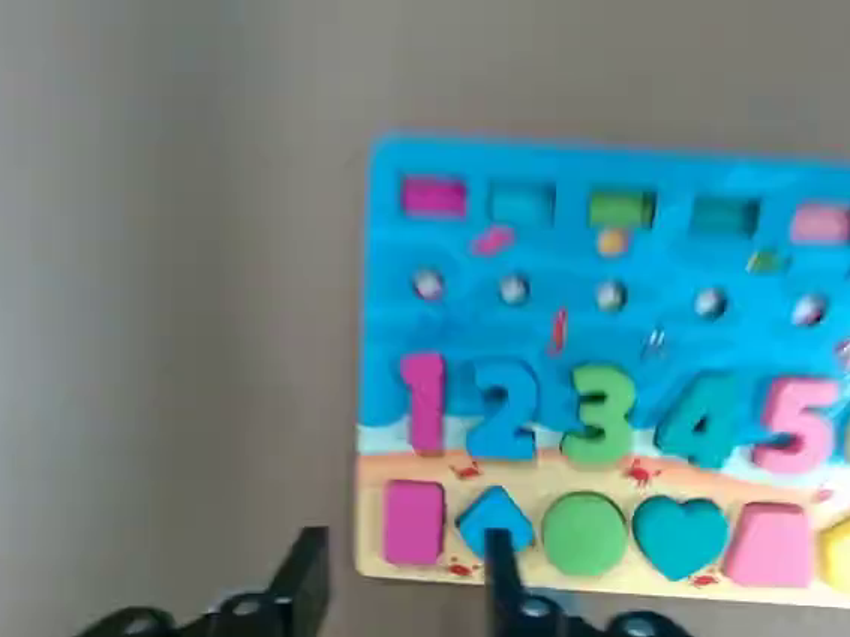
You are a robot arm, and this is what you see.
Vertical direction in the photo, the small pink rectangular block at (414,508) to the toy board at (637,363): up.
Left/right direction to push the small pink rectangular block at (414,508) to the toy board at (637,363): right.
